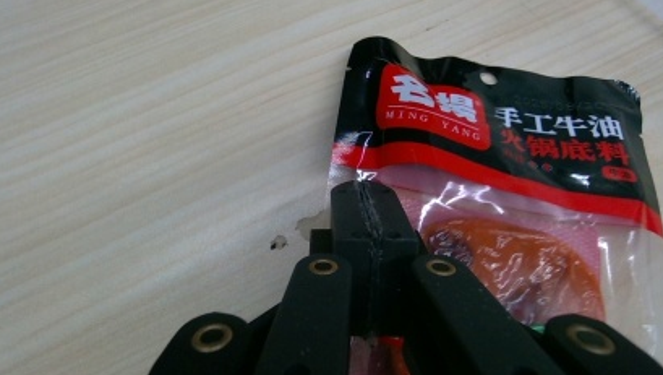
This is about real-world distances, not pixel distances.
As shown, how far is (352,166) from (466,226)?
0.039m

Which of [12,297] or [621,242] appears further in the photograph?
[12,297]

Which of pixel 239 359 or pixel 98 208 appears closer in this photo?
pixel 239 359

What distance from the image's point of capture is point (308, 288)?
0.064 metres

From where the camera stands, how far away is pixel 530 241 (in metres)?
0.099

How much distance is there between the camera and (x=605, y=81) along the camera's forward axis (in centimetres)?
14.4

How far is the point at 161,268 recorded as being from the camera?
12.5 cm

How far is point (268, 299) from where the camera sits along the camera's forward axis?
0.394 feet

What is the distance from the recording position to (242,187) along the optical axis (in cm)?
13.5

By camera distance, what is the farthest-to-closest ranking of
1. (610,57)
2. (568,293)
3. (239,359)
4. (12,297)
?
1. (610,57)
2. (12,297)
3. (568,293)
4. (239,359)

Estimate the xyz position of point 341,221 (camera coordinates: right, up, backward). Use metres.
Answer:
(0.002, -0.008, -0.082)

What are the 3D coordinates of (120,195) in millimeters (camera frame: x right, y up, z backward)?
(-82, -3, -136)

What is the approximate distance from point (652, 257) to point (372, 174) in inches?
3.27

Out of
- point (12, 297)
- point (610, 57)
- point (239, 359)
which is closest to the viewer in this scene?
point (239, 359)

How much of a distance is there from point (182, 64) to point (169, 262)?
0.293 feet

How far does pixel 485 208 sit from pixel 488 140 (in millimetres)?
36

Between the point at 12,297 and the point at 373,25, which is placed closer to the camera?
the point at 12,297

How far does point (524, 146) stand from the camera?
0.131m

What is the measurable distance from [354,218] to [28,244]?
0.128 m

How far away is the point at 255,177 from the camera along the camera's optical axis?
0.137m

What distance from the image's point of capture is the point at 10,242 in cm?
13.0

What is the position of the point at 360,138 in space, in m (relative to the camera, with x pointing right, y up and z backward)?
(0.010, 0.017, -0.123)

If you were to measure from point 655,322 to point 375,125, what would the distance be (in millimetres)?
100
